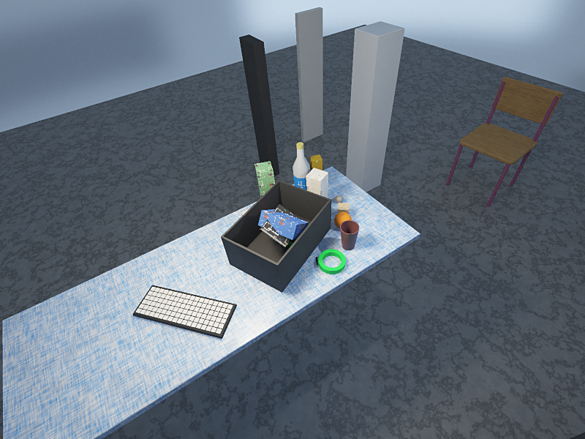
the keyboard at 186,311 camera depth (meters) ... 1.19
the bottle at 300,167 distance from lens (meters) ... 1.44
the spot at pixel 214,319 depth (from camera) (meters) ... 1.16
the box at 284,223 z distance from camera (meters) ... 1.23
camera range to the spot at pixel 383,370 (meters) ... 1.91
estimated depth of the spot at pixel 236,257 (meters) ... 1.27
